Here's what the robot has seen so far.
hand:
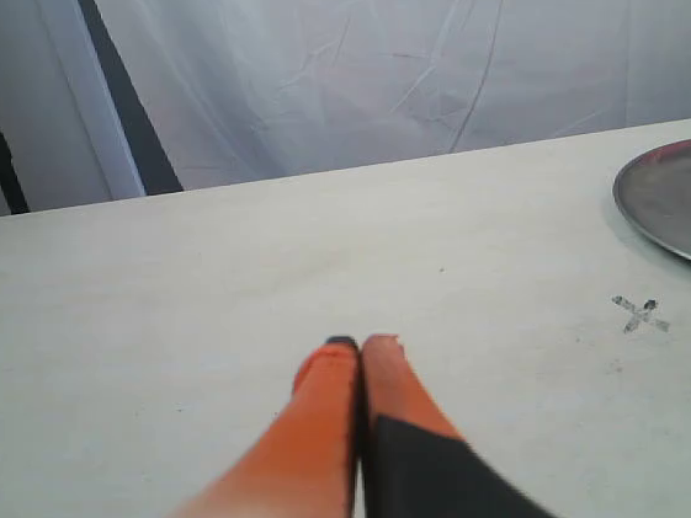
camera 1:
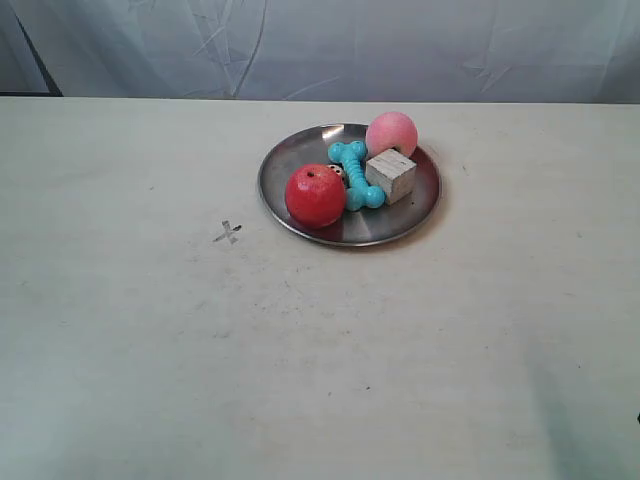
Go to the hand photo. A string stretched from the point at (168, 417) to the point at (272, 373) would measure 0.070 m.
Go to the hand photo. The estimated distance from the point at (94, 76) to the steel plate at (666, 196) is 0.785 m.
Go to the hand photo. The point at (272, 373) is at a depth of 0.413 m.
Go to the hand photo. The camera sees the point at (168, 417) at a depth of 0.394 m.
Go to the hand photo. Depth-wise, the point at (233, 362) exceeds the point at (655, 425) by 0.097 m.
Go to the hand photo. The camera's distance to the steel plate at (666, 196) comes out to 0.528 m.
